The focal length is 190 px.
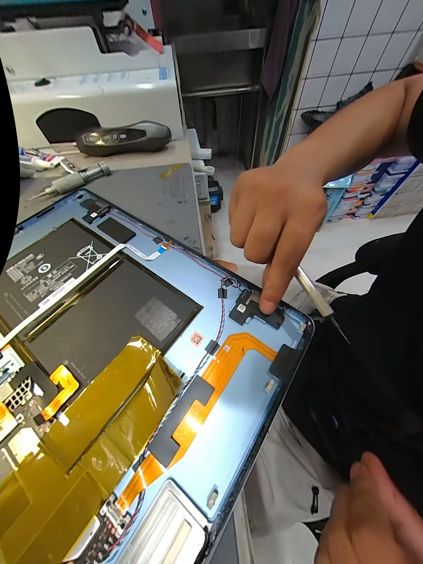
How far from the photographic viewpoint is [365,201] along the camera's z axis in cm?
123.6

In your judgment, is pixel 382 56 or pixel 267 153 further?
pixel 267 153

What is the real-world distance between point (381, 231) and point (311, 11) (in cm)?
119.8

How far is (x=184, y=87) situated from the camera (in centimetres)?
120.1

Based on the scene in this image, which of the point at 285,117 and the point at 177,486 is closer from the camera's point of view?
the point at 177,486

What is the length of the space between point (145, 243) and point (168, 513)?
199 mm

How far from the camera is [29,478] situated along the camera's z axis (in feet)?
0.352

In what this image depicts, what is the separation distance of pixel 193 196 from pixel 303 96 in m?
1.045

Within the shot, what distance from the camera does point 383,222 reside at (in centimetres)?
135.2

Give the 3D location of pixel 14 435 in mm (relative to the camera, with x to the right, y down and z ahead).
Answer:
(-125, 98, 119)

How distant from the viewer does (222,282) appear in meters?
0.173

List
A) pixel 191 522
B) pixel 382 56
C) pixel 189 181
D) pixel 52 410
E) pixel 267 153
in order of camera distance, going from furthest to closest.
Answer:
pixel 267 153 → pixel 382 56 → pixel 189 181 → pixel 52 410 → pixel 191 522

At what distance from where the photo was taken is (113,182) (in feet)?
0.849

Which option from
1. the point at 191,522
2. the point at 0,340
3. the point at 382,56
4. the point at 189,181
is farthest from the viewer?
the point at 382,56

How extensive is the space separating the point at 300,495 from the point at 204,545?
1.006 feet

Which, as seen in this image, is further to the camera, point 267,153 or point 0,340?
point 267,153

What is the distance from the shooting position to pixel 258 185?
5.23 inches

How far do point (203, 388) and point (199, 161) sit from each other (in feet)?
2.726

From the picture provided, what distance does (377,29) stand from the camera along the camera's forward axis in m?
0.712

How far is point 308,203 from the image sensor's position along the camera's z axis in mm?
123

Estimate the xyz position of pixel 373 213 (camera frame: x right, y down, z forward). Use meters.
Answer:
(1.133, -0.481, 1.305)

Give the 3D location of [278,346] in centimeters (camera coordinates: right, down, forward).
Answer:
(5.2, 5.0, 14.4)

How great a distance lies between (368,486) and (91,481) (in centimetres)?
16.2
